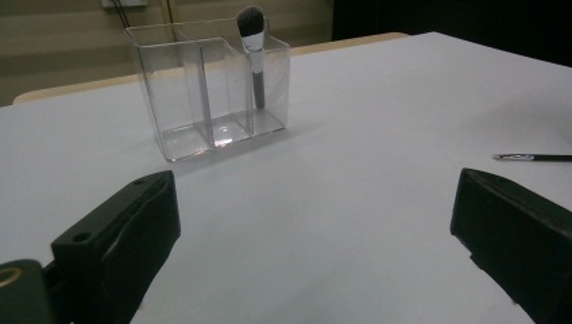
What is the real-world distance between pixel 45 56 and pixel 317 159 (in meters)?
1.360

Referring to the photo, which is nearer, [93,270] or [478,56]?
[93,270]

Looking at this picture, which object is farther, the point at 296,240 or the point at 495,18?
the point at 495,18

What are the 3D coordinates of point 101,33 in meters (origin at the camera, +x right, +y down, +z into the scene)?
(-0.764, -0.534, 1.201)

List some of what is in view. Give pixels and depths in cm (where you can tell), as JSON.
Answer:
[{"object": "makeup brush", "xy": [254, 46], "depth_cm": 24.4}, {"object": "clear three-part organizer", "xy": [208, 87]}]

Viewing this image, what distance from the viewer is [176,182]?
24.3 cm

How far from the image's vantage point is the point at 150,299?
0.165m

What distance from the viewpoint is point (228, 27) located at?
279 millimetres

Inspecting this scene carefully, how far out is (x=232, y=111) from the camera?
26.5cm

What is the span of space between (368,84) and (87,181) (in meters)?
0.360

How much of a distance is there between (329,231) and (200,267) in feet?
0.295

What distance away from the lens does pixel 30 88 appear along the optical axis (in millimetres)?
1159

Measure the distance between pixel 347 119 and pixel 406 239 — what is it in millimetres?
169

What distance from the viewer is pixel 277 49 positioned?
25.6 centimetres

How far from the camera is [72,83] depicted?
1231 mm

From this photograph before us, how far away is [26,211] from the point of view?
8.41 inches

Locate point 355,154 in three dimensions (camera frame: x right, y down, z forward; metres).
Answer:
(0.067, -0.007, 0.284)
